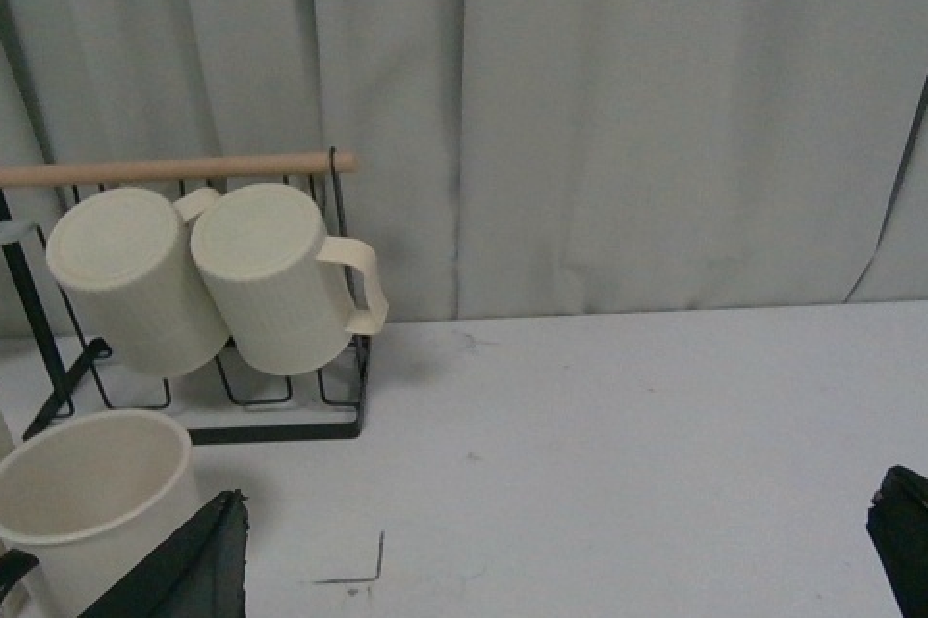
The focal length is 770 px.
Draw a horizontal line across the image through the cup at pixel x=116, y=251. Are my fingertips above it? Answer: No.
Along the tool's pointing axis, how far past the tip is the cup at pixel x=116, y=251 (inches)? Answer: About 12.1 inches.
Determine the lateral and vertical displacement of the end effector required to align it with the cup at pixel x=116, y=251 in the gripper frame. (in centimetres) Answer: 20.2 centimetres to the left, 10.7 centimetres down.
